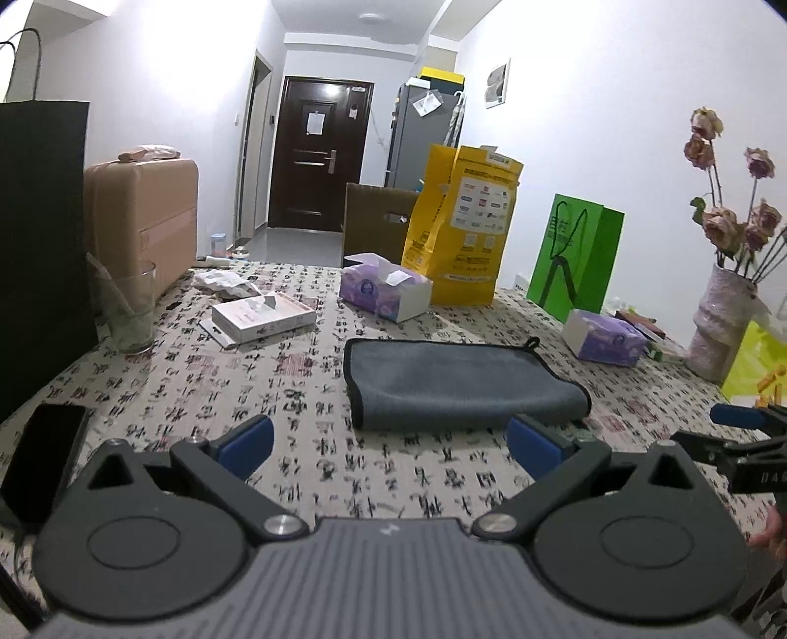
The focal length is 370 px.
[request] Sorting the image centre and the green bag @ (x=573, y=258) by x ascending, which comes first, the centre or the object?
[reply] The centre
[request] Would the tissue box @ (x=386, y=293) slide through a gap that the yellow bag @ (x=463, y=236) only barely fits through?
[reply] Yes
